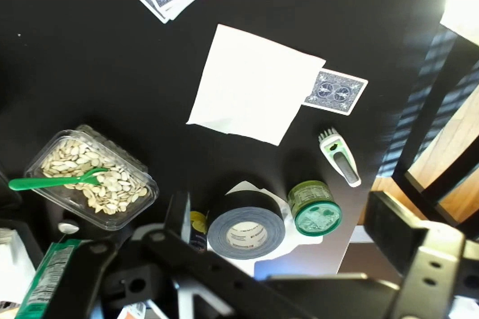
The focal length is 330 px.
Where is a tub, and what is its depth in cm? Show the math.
Pixel: (70, 195)
Edges: (43, 147), (141, 211)
Size in the image = sqrt((141 - 43)^2 + (211 - 147)^2) = 117 px
Real size ≈ 18.0 cm
Depth = focal length * real size / size in the image = 330 * 18.0 / 117 = 50.8 cm
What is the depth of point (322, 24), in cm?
44.9
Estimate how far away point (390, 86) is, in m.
0.51
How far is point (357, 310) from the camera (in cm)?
8.3
